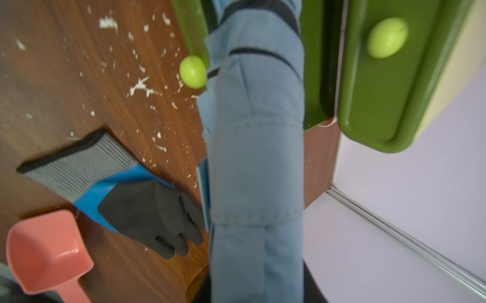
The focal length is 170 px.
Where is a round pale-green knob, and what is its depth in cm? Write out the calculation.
Location: (388, 34)
Endpoints: (377, 23), (396, 52)
Span in pixels = √((396 − 377)² + (52 − 23)²) = 35 px
True span ≈ 2.4 cm
Depth = focal length × true span ÷ span in pixels = 170 × 2.4 ÷ 35 = 11.7 cm
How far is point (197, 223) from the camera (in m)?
0.320
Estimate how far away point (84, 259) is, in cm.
22.1
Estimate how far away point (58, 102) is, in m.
0.173
